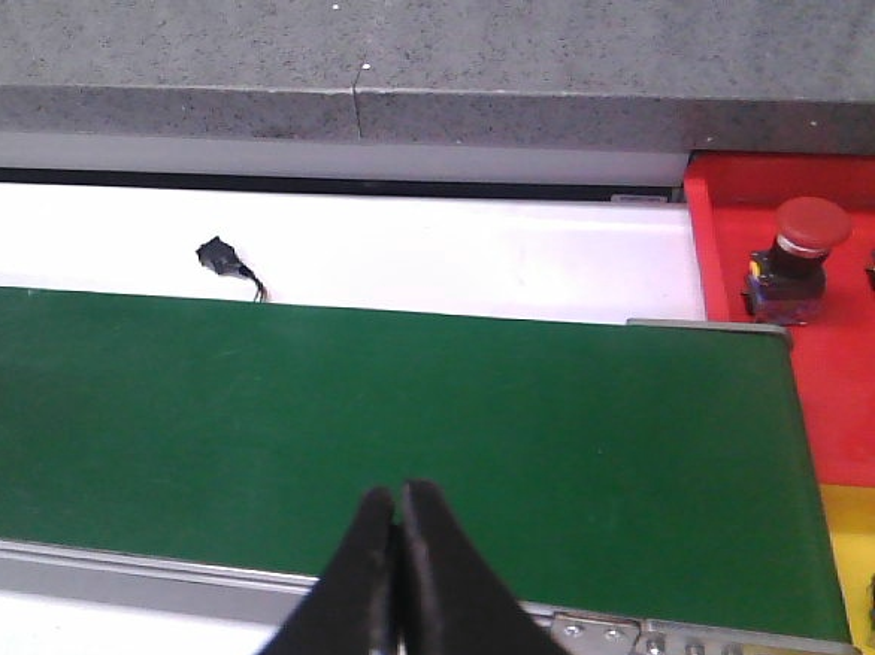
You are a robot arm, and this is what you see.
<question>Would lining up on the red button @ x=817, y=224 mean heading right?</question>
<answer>Yes</answer>
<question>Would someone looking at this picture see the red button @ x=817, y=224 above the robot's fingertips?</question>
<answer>Yes</answer>
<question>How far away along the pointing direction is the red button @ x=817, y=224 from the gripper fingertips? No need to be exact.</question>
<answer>11 inches</answer>
